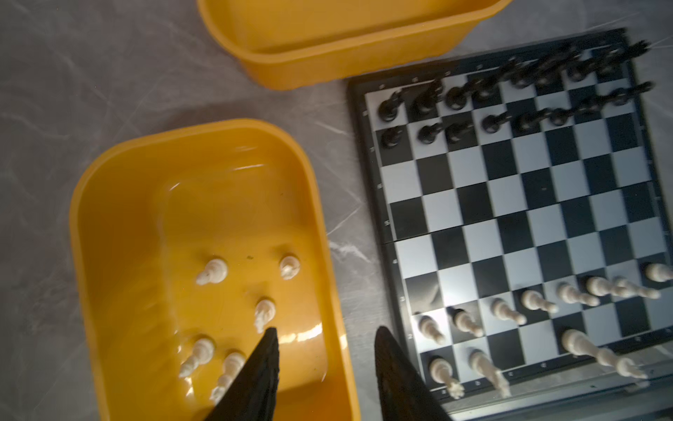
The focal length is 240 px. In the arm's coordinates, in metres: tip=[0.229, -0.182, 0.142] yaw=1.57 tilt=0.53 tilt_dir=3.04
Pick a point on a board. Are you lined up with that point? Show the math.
Board: pixel (512, 211)
Spot straight below the gripper: (318, 273)
Error right in the picture ~ 0.181 m
Error up in the picture ~ 0.054 m
Picture right, in the arm's axes = (cos(yaw), sin(yaw)) = (cos(1.57), sin(1.57)) = (0.001, 1.000)
Picture up, in the arm's axes = (-sin(yaw), cos(yaw)) = (-1.000, 0.001)
Move = error right * picture right + error up * picture up = 0.181 * (0.001, 1.000) + 0.054 * (-1.000, 0.001) = (-0.054, 0.181) m
Goal = tip + move = (0.229, -0.182) + (-0.054, 0.181) = (0.175, -0.001) m
Length of the move = sqrt((-0.054)**2 + 0.181**2) = 0.189 m
Lined up (within 0.02 m)? 0.189 >= 0.02, so no
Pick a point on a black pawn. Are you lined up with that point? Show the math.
Black pawn: pixel (491, 121)
Spot straight below the gripper: (318, 273)
Error right in the picture ~ 0.157 m
Error up in the picture ~ 0.130 m
Picture right, in the arm's axes = (cos(yaw), sin(yaw)) = (cos(1.57), sin(1.57)) = (0.001, 1.000)
Picture up, in the arm's axes = (-sin(yaw), cos(yaw)) = (-1.000, 0.001)
Move = error right * picture right + error up * picture up = 0.157 * (0.001, 1.000) + 0.130 * (-1.000, 0.001) = (-0.130, 0.157) m
Goal = tip + move = (0.229, -0.182) + (-0.130, 0.157) = (0.099, -0.025) m
Length of the move = sqrt((-0.130)**2 + 0.157**2) = 0.204 m
Lined up (within 0.02 m)? 0.204 >= 0.02, so no
